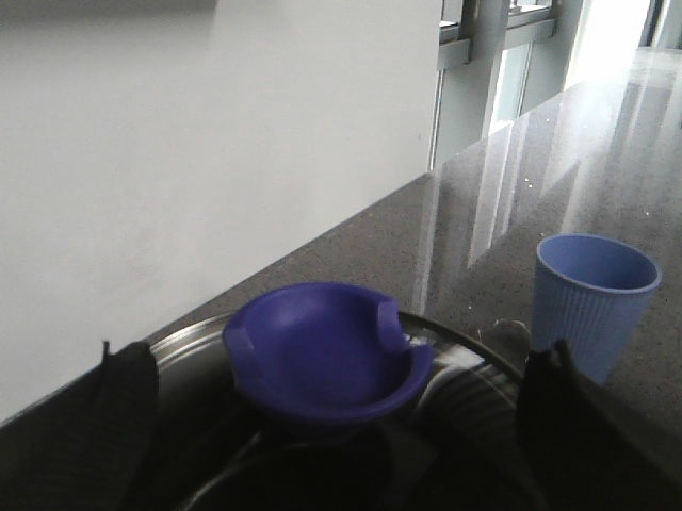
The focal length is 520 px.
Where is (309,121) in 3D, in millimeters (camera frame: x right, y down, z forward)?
(-33, -113, 536)

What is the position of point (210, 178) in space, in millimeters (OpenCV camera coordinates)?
(-113, -46, 451)

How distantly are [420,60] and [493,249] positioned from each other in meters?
0.27

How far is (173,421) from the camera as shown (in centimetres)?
22.4

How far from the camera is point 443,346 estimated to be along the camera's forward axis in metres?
0.23

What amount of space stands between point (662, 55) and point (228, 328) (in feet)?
7.21

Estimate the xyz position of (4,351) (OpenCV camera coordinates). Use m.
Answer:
(-0.227, 0.081, 0.355)

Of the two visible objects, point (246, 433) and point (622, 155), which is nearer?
point (246, 433)

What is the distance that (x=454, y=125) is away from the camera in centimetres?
167.1

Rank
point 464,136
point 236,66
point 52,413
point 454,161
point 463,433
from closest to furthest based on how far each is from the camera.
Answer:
point 52,413
point 463,433
point 236,66
point 454,161
point 464,136

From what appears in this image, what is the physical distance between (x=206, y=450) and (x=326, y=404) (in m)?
0.12

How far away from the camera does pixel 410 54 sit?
2.165 ft

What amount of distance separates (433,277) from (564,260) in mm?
162

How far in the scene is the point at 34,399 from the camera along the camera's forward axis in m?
0.38

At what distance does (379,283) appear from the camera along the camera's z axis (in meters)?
0.54

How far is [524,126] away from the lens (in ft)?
3.47

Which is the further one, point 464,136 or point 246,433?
point 464,136

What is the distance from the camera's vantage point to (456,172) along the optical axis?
81.7cm

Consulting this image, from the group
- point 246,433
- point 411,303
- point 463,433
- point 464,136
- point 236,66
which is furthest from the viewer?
point 464,136

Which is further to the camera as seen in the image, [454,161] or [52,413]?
[454,161]

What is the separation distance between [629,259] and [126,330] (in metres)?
0.40

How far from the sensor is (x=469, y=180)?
79.1 centimetres

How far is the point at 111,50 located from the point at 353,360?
0.952ft
